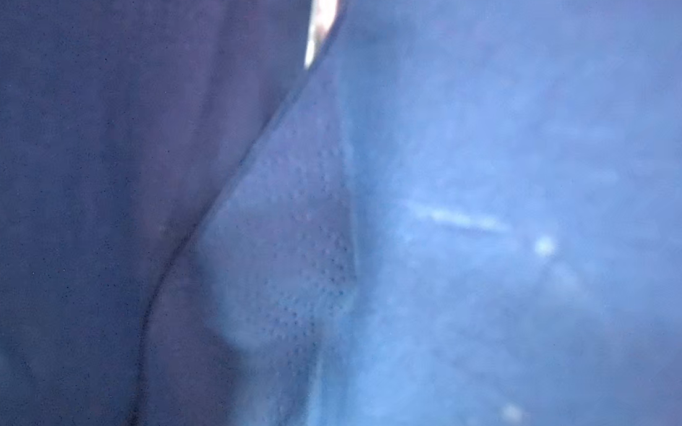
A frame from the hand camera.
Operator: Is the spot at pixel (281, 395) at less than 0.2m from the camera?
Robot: yes
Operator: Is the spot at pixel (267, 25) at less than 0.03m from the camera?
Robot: no
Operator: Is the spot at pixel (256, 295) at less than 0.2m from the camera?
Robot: yes
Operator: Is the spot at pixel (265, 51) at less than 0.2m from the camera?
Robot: yes
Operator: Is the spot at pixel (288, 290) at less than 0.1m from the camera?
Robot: yes
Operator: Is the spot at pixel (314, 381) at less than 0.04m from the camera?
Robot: no
